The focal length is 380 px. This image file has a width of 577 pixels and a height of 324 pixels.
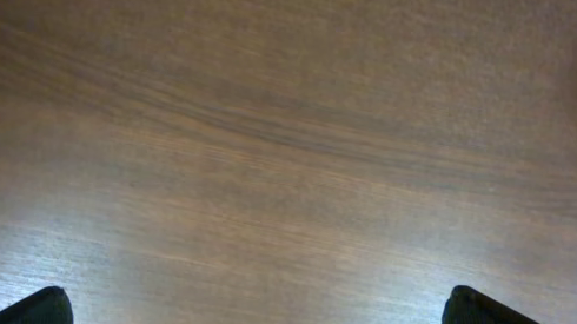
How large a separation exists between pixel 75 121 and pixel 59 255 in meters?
0.108

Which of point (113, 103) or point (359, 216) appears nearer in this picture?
point (113, 103)

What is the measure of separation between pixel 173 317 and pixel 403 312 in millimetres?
190

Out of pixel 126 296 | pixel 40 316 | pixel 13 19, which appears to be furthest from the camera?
pixel 126 296

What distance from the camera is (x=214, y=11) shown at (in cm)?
26.5

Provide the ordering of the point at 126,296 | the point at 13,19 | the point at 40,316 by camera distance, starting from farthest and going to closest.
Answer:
the point at 126,296 > the point at 13,19 > the point at 40,316

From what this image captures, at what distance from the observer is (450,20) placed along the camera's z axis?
279 mm

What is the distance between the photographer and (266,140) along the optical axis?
11.22 inches

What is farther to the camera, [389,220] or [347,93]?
[389,220]

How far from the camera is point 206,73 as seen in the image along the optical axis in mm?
272

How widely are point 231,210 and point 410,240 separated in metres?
0.144

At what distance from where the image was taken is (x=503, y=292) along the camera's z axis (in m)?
0.324

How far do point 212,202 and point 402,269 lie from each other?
161 millimetres

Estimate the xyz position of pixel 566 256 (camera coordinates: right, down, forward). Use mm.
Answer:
(225, 77, 322)

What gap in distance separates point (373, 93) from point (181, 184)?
0.517ft

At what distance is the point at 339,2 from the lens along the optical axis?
27.1 cm

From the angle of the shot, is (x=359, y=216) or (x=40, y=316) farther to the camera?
(x=359, y=216)

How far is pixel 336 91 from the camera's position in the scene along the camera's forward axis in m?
0.282

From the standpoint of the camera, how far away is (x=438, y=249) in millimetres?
312

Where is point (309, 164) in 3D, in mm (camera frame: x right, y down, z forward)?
(15, 2, 291)

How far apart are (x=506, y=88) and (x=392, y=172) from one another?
10.2 cm

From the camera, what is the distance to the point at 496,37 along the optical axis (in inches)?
11.19

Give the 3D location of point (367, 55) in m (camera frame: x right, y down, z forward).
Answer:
(0.056, -0.076, 0.279)
